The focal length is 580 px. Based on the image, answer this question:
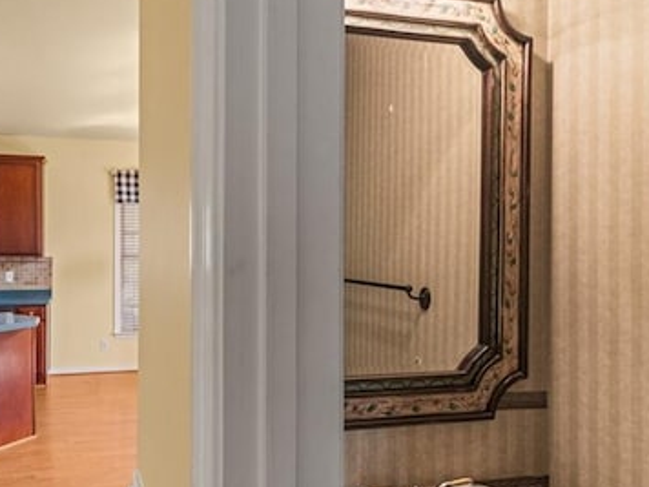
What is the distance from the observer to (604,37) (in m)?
1.39

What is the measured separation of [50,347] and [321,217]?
634 centimetres

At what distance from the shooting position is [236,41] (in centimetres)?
42

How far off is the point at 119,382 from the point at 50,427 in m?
1.55

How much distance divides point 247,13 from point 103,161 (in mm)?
6398

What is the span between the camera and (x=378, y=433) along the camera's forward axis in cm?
132

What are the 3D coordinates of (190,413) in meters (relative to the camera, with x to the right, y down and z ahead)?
(-0.13, 0.16, 0.52)

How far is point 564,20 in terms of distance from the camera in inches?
58.1

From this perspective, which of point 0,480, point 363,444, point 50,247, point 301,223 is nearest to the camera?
point 301,223

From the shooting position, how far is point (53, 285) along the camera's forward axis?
604 centimetres

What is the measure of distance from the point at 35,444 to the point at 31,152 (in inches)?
136

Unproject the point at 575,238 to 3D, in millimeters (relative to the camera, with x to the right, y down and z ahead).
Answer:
(581, -10, 1438)

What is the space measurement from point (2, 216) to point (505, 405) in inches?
218

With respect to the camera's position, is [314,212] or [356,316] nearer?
[314,212]

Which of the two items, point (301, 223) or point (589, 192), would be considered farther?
point (589, 192)

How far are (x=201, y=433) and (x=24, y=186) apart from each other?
6.00 m

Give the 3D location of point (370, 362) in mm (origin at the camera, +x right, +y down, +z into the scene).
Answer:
(101, 270, 1324)

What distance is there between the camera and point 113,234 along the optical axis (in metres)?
6.31

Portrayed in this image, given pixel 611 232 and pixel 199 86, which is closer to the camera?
pixel 199 86

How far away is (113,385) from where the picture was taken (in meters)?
5.57

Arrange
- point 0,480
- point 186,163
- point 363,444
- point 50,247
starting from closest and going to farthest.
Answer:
1. point 186,163
2. point 363,444
3. point 0,480
4. point 50,247

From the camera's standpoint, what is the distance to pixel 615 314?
1.35 metres

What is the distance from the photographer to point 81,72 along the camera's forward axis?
13.3 feet
